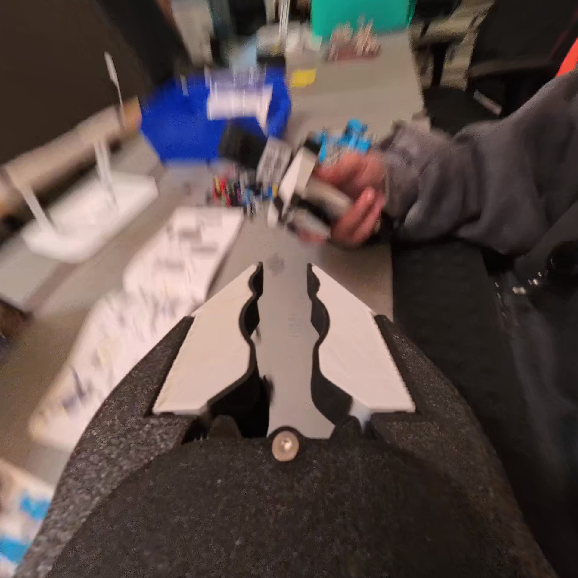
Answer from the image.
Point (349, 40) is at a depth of 0.981 metres.
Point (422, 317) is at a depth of 0.253 metres.
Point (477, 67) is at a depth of 0.770 metres.
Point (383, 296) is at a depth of 0.296 metres.
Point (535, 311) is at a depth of 0.246 metres.
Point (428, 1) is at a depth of 2.357 metres.
